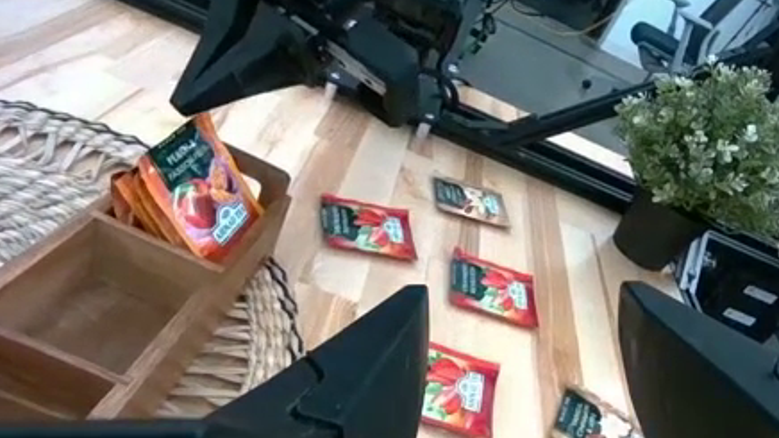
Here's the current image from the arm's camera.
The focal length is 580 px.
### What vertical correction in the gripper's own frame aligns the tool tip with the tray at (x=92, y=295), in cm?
It's 8.8cm down.

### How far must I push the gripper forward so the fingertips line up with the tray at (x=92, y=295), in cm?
Looks like 16.8cm.

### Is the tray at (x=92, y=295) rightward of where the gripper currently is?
nope

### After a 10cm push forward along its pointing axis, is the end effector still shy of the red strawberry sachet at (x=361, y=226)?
yep

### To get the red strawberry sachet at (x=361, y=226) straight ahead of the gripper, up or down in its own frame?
Shift down.

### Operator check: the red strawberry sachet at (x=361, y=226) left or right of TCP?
left

